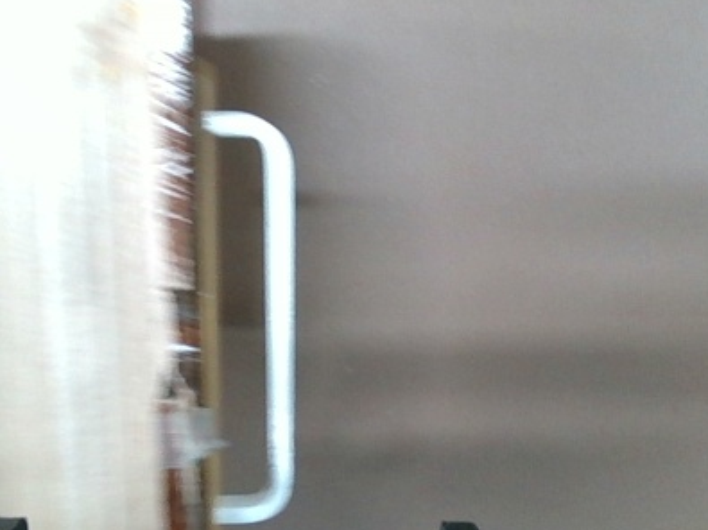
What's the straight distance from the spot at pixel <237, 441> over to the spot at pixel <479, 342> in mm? 164 millimetres.
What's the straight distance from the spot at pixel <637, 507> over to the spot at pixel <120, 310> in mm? 347 millimetres.
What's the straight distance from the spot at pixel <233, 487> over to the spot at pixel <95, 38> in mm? 291 millimetres.
